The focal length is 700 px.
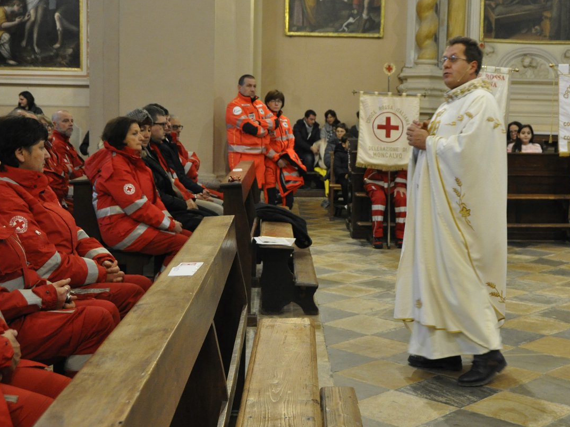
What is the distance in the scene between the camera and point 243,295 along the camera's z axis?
330 centimetres

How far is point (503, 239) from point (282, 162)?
4842 mm

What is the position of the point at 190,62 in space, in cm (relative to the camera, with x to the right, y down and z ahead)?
(-91, -147, 681)

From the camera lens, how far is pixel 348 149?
8.83 m

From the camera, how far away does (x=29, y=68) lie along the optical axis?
11.2m

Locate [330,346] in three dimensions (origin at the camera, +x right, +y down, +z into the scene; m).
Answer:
(0.28, 0.82, 4.35)

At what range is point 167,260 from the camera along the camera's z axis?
4701 mm

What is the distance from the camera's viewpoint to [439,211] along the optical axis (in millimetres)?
3645

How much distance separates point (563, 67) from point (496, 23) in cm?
483

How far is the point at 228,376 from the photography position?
2.82 m

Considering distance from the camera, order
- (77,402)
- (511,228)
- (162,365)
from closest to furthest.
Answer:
(77,402) < (162,365) < (511,228)

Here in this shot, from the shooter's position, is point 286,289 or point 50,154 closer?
point 286,289

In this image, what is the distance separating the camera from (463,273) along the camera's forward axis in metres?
3.58

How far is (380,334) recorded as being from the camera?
4573 millimetres

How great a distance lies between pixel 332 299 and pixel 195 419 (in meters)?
3.32

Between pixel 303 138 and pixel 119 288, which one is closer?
pixel 119 288

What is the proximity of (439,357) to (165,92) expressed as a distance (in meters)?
4.21

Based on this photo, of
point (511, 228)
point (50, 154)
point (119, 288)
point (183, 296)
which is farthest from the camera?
point (511, 228)

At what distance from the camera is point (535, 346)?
4318mm

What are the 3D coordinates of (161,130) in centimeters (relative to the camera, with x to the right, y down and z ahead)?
(-102, -70, 589)

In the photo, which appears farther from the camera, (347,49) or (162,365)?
(347,49)

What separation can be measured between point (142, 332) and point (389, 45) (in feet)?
39.5

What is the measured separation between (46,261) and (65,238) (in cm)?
32
